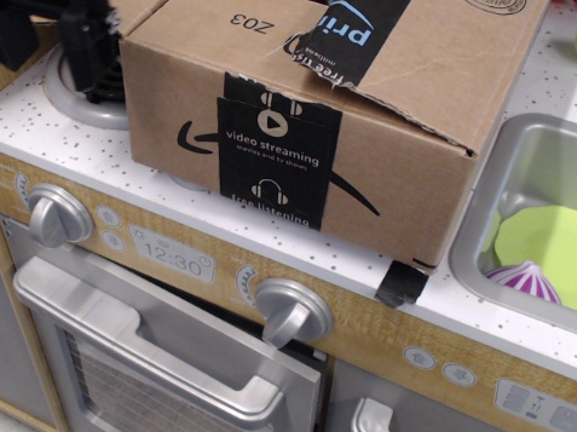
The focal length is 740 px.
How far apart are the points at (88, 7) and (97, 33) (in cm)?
1.6
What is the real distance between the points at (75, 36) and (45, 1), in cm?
2.8
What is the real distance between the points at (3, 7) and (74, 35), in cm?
5.6
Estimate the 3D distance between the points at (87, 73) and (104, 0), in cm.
4.4
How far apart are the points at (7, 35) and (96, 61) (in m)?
0.056
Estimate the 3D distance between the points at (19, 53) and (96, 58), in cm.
5.7
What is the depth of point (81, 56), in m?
0.380
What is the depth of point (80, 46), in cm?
37.5
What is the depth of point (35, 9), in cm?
38.5
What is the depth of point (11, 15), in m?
0.412
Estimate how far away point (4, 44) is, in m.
0.414
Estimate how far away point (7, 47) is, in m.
0.417
